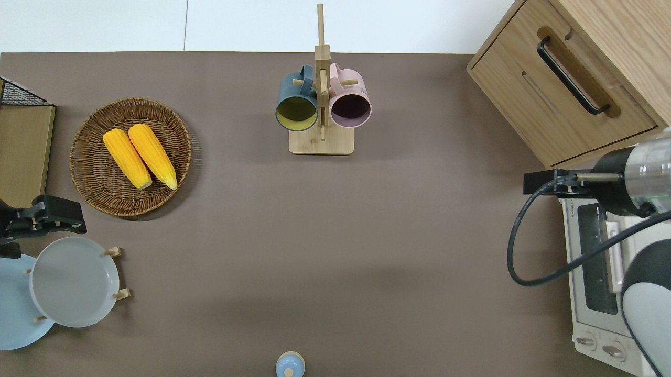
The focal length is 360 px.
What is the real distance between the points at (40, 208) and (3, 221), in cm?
3.5
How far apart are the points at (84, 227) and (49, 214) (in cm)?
8.6
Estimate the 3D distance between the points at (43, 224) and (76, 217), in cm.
3.6
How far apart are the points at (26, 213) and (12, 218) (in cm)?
1.5
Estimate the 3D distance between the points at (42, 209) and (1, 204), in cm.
3.6
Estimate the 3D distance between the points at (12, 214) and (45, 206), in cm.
3.1
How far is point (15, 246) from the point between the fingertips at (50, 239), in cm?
4.4
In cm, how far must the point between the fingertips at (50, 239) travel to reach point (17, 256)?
4.4
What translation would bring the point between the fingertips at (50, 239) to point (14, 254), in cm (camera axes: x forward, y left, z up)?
-1.7, 3.6, -1.9
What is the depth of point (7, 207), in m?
0.412
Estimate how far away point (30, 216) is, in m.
0.430
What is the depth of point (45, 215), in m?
0.427
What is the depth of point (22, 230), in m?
0.438
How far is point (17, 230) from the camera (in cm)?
43.2
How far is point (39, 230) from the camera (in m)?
0.451
